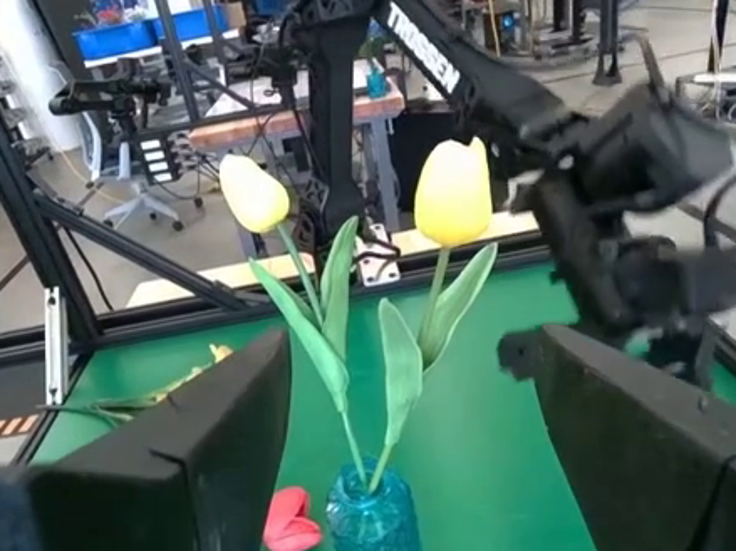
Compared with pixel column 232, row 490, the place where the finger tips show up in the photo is higher.
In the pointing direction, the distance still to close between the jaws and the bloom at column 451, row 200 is 12.9 centimeters.
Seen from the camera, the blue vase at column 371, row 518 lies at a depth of 30.5 centimeters.
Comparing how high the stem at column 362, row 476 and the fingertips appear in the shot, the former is lower.
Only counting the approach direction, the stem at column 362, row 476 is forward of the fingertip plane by 16.0 centimeters.
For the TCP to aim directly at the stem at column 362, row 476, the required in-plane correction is 0.3 centimeters to the left and 17.6 centimeters down.
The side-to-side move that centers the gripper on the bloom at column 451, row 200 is 3.2 centimeters to the right.
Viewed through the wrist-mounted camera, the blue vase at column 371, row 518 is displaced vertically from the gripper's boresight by 18.7 centimeters down.
